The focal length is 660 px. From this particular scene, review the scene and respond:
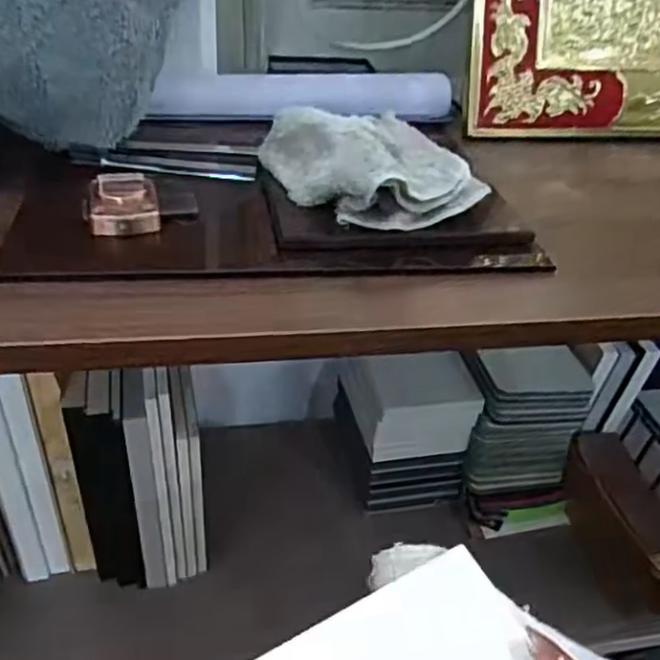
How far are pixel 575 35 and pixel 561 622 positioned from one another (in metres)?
0.52

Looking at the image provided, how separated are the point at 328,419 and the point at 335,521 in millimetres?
115

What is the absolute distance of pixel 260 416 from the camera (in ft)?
2.58

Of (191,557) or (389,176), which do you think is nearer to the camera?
(389,176)

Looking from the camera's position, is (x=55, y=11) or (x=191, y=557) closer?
(x=55, y=11)

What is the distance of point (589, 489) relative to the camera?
62.9cm

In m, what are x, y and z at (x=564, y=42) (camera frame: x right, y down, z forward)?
(0.188, -0.230, 0.531)

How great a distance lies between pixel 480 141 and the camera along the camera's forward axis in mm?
544

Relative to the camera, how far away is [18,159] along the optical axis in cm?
43.3

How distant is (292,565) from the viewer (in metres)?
0.74

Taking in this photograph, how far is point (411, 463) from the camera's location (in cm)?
66.9

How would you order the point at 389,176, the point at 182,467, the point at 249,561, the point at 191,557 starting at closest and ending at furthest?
1. the point at 389,176
2. the point at 182,467
3. the point at 191,557
4. the point at 249,561

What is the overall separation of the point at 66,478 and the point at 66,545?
8.9 cm

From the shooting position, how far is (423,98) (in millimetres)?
537

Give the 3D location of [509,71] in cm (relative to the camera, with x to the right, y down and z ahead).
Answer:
(14.1, -20.3, 52.1)

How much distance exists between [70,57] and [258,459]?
0.48 m

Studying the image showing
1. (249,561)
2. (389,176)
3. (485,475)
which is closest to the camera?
(389,176)

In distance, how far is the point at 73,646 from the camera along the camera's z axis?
62.7 cm

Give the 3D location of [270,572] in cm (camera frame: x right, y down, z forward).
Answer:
(-6.6, 26.7, 73.0)

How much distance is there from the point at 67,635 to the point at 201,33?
556 mm

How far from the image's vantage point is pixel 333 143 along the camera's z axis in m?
0.39

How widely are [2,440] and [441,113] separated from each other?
0.43 meters

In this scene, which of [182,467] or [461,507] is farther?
[461,507]
